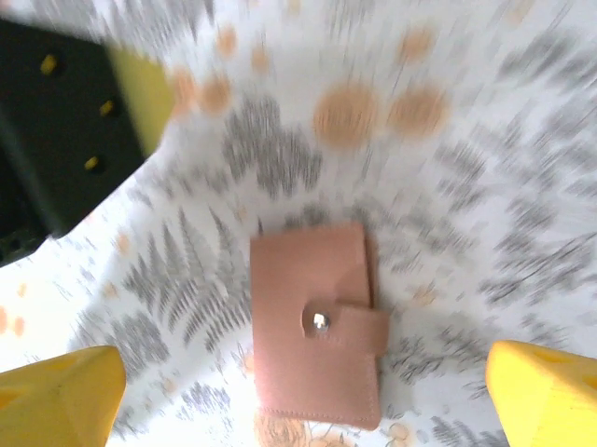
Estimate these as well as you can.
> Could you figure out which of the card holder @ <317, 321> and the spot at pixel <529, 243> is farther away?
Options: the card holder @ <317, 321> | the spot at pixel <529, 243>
the card holder @ <317, 321>
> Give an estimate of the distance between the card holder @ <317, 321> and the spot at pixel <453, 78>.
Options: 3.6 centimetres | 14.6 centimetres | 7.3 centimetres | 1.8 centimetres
14.6 centimetres
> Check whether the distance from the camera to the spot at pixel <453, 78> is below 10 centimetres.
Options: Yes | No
No
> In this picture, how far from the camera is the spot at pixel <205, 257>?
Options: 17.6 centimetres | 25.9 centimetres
25.9 centimetres
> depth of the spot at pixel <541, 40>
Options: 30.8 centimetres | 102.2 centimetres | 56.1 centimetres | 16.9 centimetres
16.9 centimetres
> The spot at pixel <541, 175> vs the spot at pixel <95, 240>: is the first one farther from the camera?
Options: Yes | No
No
